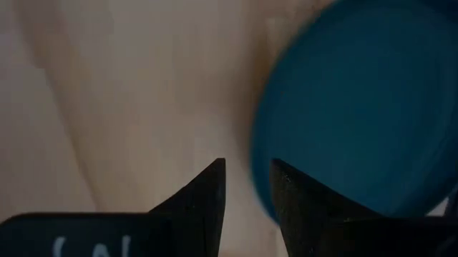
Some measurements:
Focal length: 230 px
Getting the fingertips onto the dark teal plate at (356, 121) requires moving 87 mm to the right, 1 mm up and 75 mm forward.
